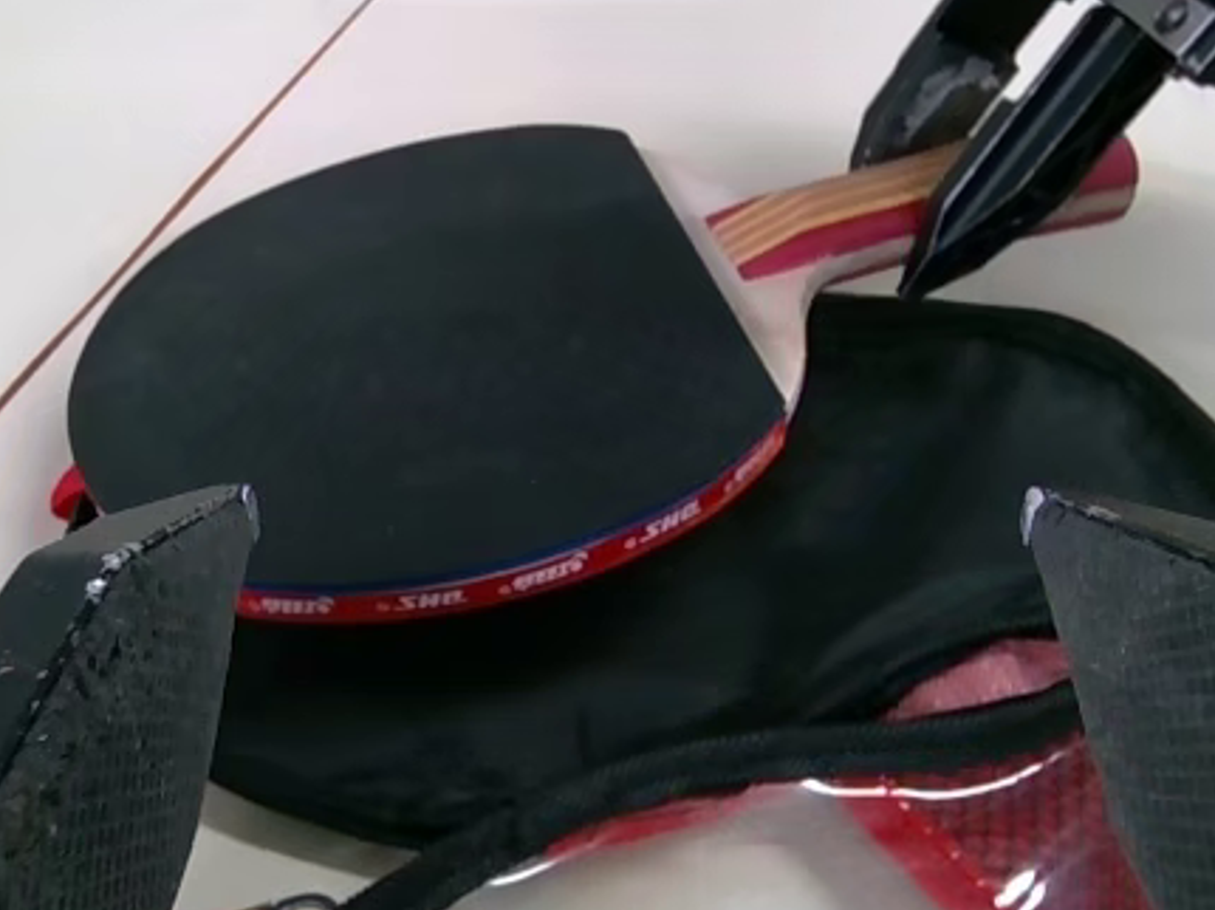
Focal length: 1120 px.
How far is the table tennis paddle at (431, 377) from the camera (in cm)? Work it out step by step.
True span ≈ 16.1 cm
Endpoints: (69, 429), (802, 324)
Apparent span = √((802 - 69)² + (429 - 324)²) = 740 px
Depth = focal length × true span / apparent span = 1120 × 16.1 / 740 = 24.4 cm
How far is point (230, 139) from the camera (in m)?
0.369
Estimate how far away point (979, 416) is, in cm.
27.1
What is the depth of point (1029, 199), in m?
0.250
